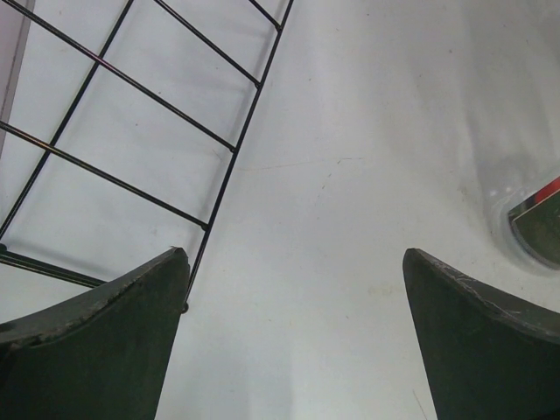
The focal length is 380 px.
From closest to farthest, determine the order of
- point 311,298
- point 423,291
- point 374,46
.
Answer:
1. point 423,291
2. point 311,298
3. point 374,46

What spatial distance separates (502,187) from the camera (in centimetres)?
39.7

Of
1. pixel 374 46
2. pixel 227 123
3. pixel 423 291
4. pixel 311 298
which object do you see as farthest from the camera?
pixel 374 46

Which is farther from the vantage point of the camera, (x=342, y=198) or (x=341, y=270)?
(x=342, y=198)

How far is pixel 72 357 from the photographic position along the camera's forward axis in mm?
76

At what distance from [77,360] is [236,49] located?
0.446m

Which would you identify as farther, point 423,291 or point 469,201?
point 469,201

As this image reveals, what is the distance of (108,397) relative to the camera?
0.091 m

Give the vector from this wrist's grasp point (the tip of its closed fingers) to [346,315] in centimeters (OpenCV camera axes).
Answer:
(5.9, 8.3, 20.8)

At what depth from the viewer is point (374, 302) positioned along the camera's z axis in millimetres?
361

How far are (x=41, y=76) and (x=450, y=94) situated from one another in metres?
0.483

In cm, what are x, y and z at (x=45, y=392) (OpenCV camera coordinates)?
(-4.2, 3.3, 6.9)

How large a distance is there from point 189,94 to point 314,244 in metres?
0.228

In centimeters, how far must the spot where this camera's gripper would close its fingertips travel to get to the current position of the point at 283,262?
22.9

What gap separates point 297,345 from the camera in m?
0.350

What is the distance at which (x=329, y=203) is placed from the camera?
0.395 metres

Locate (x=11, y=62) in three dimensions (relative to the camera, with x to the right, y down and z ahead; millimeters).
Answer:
(-323, -178, 466)

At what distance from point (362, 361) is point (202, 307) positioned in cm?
15.9

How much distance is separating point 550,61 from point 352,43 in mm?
251

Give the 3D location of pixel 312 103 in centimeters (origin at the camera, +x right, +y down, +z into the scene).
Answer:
(3.9, -12.3, 43.5)

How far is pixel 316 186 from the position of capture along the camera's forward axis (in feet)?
1.315

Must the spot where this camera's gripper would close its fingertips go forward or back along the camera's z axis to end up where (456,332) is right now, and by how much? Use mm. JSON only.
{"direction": "back", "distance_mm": 52}

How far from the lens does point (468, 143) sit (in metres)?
0.414

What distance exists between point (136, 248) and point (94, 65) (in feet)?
0.766

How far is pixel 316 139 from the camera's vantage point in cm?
41.9

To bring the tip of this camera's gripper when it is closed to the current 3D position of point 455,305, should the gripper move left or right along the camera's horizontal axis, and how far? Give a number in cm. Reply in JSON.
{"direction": "right", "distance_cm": 4.2}

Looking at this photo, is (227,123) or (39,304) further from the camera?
(227,123)
